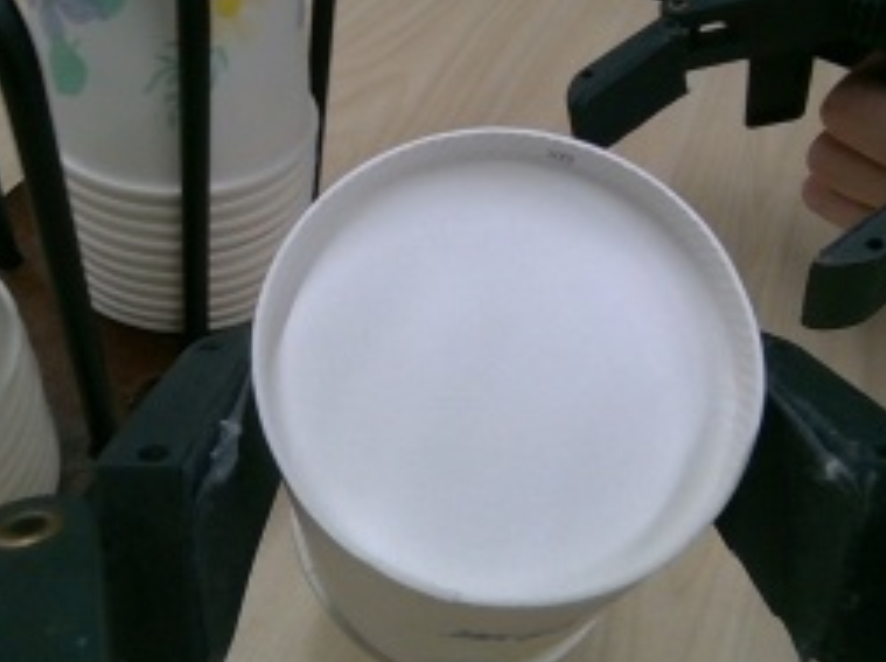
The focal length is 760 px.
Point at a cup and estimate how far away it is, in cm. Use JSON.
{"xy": [509, 355], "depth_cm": 8.1}
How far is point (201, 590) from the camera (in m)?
0.071
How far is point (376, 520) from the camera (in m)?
0.075
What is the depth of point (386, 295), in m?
0.083
